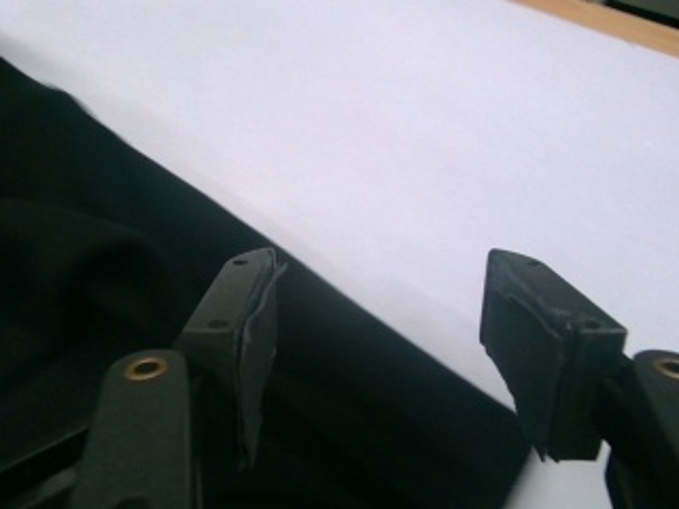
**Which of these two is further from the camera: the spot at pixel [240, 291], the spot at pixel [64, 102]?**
The spot at pixel [64, 102].

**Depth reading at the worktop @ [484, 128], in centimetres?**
23.3 centimeters.

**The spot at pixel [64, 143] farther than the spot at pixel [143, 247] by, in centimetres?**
4.1 centimeters.

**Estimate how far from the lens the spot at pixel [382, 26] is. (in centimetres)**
29.3 centimeters.

